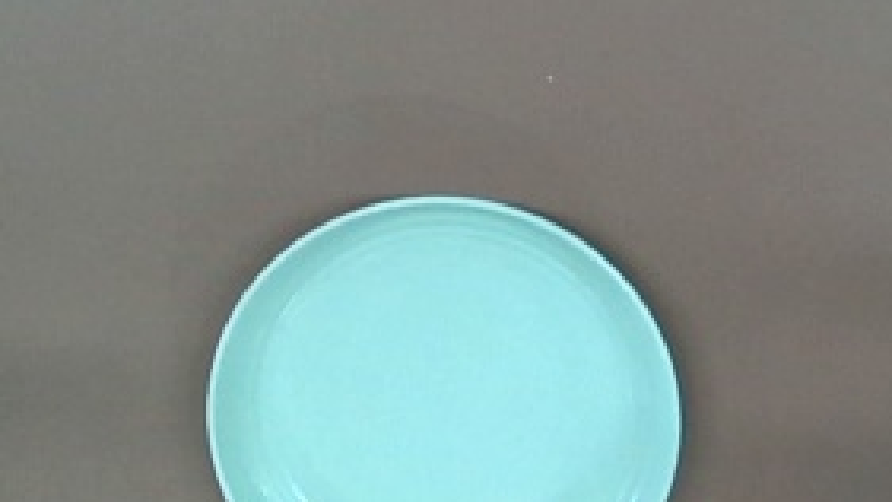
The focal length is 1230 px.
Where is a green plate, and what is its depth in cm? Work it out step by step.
Position in the image: (446, 417)
Edge pixels: (207, 419), (680, 419)
Apparent size = 680 - 207 = 473 px
Real size ≈ 19.9 cm
Depth = focal length * real size / apparent size = 1230 * 19.9 / 473 = 51.7 cm
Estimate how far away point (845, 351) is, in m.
0.53
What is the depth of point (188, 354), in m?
0.54
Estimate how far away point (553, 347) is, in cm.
52.8
